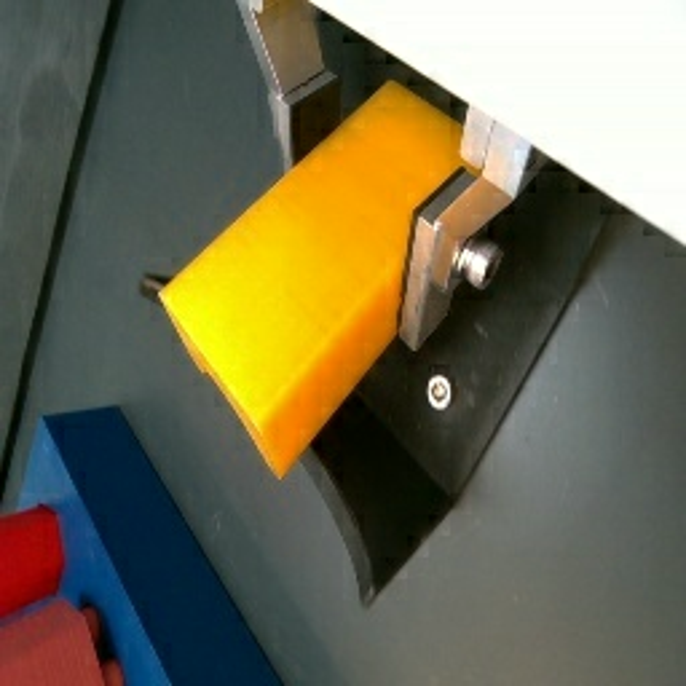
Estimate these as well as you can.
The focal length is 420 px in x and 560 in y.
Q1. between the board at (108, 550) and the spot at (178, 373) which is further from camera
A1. I think the spot at (178, 373).

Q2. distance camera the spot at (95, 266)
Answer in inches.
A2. 12.4 in or so.

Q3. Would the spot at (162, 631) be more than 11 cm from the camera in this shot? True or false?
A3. true

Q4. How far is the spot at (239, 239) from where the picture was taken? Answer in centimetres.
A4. Estimated at 13.5 cm.

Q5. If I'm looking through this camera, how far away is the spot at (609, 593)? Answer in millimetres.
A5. The spot at (609, 593) sits about 143 mm away.

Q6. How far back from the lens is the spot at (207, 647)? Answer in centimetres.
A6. Estimated at 21.3 cm.

